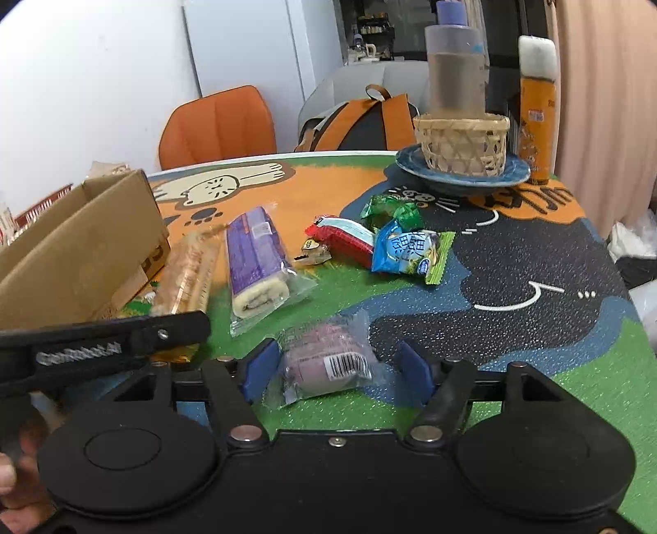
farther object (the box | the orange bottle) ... The orange bottle
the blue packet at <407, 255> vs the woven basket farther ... The woven basket
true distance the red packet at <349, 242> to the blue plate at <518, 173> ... 219 mm
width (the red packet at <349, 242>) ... 27 mm
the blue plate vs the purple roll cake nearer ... The purple roll cake
